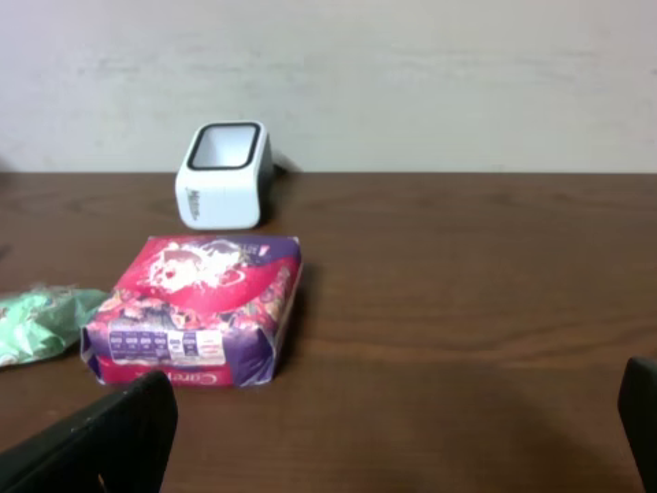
> When handing tools across in bottom-to-top image order, which of the white scanner or the green packet at [15, 329] passes over last? Answer in JSON.
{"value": "the white scanner"}
> If image x increased to the left instead, would the x of the green packet at [15, 329] minus the x of the white scanner be negative or positive? Answer in JSON.
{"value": "positive"}
> Should an alarm that triggers when the white scanner is right of the gripper in the camera view stay silent? Answer in JSON.
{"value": "yes"}
> Rotate this image 180 degrees: would the green packet at [15, 329] then appear lower than the white scanner? Answer in JSON.
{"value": "no"}
> Measured horizontally, which side edge of the photo is a longer distance from the green packet at [15, 329]: right or left? Answer in JSON.
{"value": "right"}
